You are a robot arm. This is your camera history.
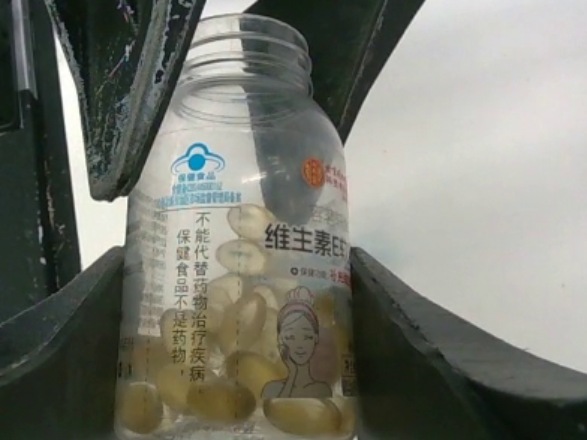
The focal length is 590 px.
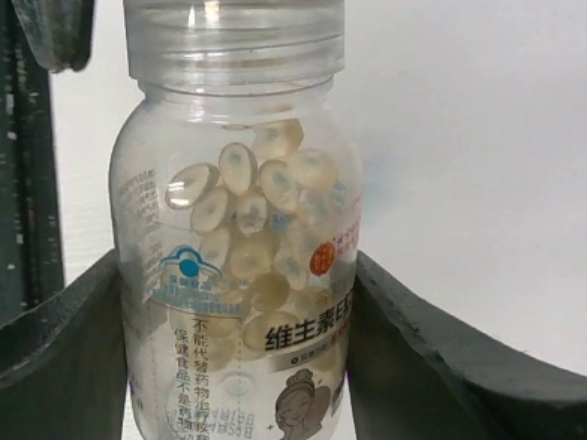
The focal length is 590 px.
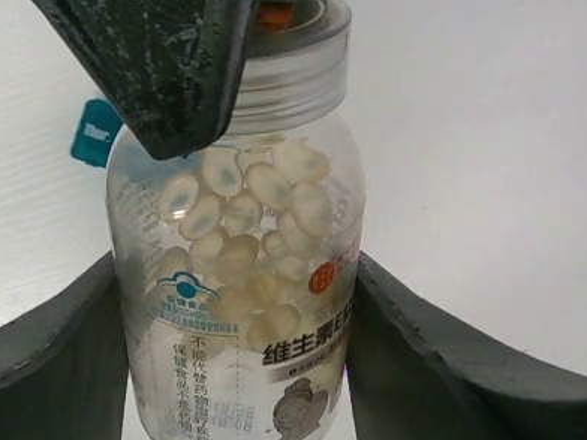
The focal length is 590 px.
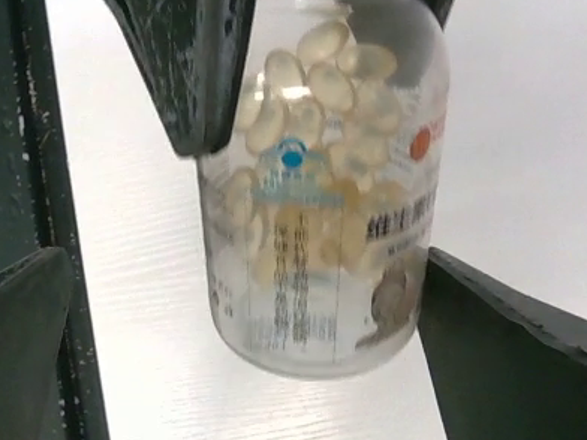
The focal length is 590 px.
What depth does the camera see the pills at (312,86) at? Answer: 9.6 cm
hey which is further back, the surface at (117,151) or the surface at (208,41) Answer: The surface at (117,151)
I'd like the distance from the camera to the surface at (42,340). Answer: 12.7 cm
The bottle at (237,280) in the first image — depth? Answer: 10.8 cm
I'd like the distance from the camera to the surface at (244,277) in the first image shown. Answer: 10.8 cm
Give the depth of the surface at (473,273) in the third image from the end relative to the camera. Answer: 45.4 cm
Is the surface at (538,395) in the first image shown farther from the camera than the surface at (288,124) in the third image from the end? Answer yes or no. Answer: No
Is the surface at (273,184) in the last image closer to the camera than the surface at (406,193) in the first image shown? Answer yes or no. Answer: Yes
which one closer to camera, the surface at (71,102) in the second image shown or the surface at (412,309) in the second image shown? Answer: The surface at (412,309) in the second image shown
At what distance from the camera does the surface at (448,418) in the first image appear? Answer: 7.2 cm
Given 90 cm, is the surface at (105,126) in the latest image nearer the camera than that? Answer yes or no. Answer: Yes
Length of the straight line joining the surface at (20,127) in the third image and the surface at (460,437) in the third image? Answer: 35.9 cm
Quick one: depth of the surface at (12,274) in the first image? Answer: 46.0 cm
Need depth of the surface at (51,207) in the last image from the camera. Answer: 42.2 cm
